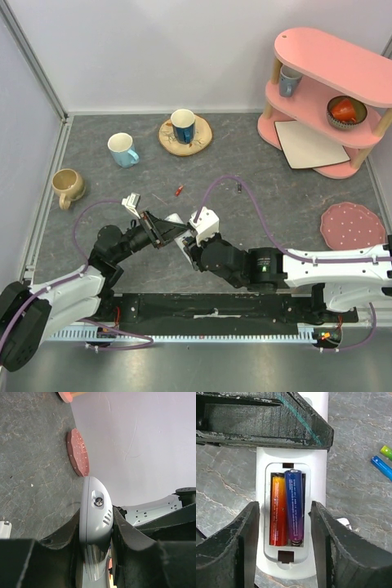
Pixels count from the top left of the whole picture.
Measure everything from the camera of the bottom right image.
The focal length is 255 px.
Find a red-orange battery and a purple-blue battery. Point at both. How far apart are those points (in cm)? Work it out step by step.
Red-orange battery: at (278, 509), depth ≈ 15.3 cm
Purple-blue battery: at (296, 506), depth ≈ 15.0 cm
Difference in the image plane ≈ 1.1 cm
Depth difference = 15.3 - 15.0 = 0.3 cm
Straight-line distance = √(difference in the image plane² + depth difference²) = √(1.1² + 0.3²) = 1.1 cm
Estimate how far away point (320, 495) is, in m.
0.157
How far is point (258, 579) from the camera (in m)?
0.294
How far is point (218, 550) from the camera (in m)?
0.082
